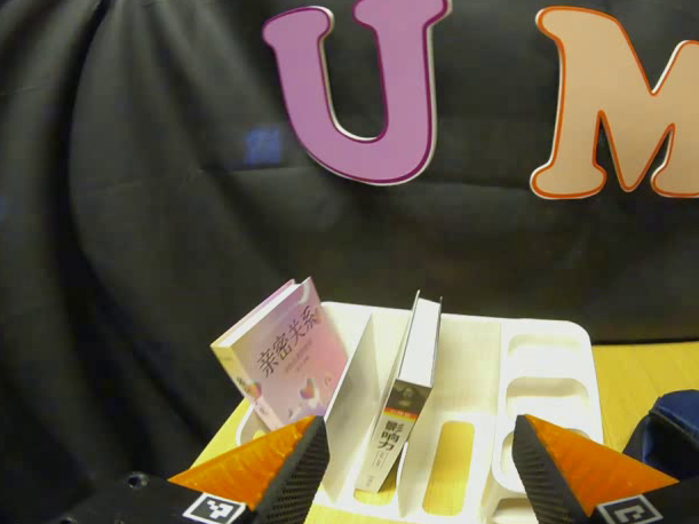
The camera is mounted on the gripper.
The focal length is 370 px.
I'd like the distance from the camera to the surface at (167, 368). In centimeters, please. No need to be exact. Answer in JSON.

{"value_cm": 66}

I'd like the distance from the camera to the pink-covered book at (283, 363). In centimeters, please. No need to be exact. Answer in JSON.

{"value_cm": 37}

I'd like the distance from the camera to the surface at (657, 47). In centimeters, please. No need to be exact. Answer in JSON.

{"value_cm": 28}

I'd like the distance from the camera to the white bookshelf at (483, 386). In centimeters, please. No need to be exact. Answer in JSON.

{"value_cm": 45}

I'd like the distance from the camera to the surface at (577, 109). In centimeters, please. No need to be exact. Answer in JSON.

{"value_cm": 37}

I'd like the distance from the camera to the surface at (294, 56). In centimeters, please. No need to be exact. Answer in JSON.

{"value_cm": 45}

